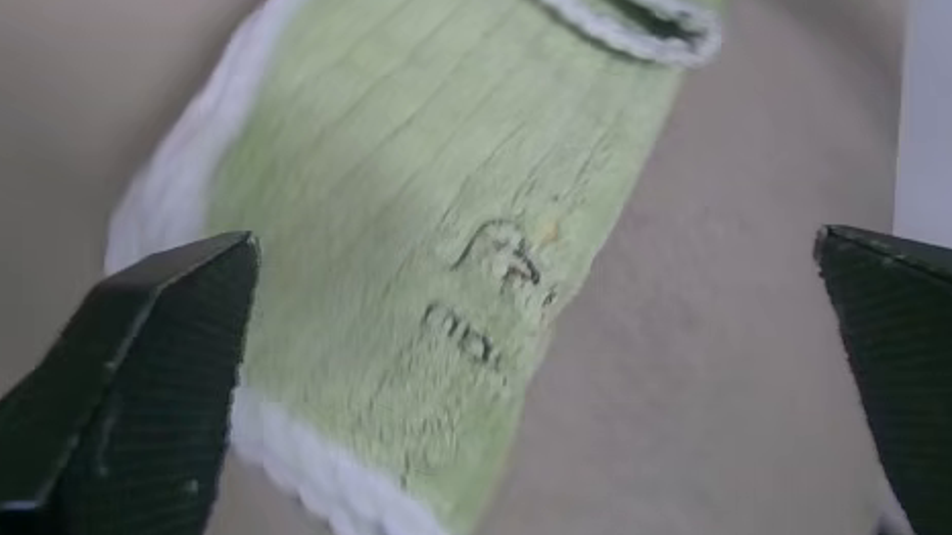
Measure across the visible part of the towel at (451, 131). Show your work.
Physical size ≈ 12.3 cm
Endpoints: (265, 3), (605, 238)
Size in pixels = √((605 - 265)² + (238 - 3)²) = 413 px
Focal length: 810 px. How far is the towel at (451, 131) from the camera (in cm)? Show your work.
Depth = focal length · physical size / size in pixels = 810 · 12.3 / 413 = 24.1 cm
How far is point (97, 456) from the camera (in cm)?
6.1
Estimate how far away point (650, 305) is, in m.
0.253
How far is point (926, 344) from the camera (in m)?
0.078
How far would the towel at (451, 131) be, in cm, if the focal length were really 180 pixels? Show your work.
Depth = focal length · physical size / size in pixels = 180 · 12.3 / 413 = 5.4 cm
